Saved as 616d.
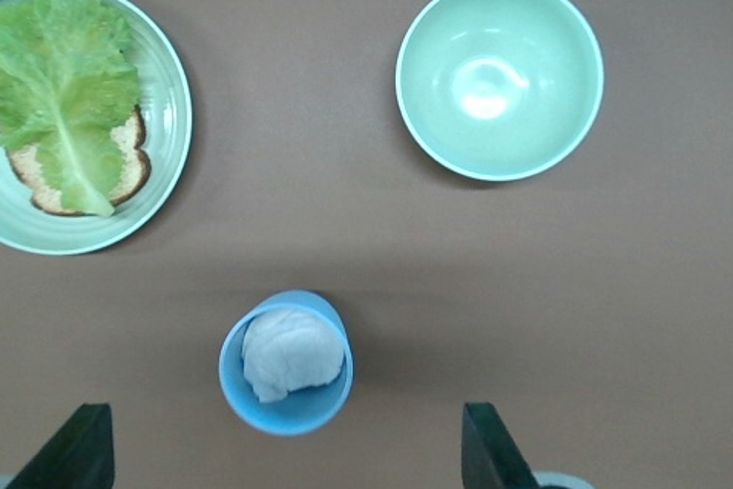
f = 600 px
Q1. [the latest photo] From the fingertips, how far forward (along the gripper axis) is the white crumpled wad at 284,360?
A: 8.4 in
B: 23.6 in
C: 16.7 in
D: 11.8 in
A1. A

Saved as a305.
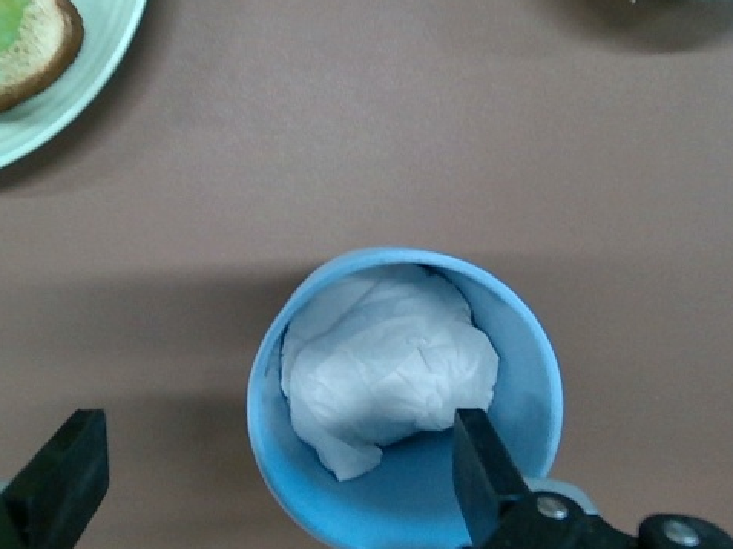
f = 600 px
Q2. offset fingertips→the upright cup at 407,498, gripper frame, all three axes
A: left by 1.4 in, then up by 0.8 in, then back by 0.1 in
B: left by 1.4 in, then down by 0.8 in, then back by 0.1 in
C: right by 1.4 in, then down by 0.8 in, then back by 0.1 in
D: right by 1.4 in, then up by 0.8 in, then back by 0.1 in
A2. C

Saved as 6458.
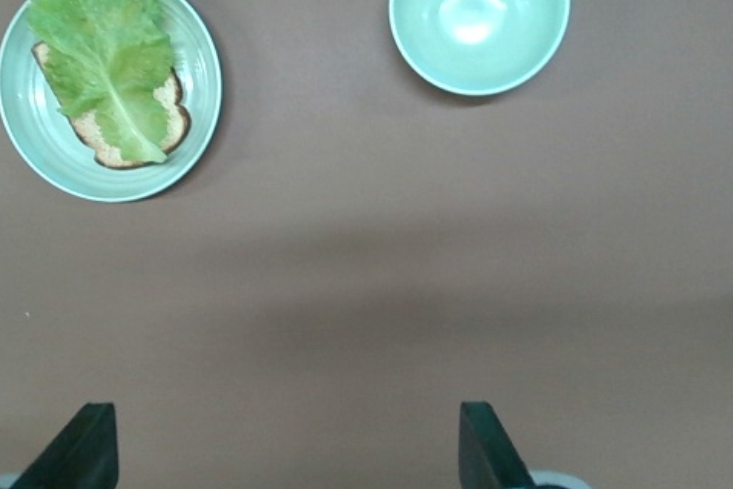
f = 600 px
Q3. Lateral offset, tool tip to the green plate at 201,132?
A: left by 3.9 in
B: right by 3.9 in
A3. A

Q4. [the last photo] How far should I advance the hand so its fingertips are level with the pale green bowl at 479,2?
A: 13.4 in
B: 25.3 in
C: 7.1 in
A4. A

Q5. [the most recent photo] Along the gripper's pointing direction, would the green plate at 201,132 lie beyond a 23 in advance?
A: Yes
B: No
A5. B

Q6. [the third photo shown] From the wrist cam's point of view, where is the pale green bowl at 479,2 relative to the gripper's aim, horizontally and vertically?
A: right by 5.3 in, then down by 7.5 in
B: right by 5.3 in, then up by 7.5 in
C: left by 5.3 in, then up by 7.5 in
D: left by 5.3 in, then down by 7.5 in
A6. B

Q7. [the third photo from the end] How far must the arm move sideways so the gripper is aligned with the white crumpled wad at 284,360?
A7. Left by 0.7 in.

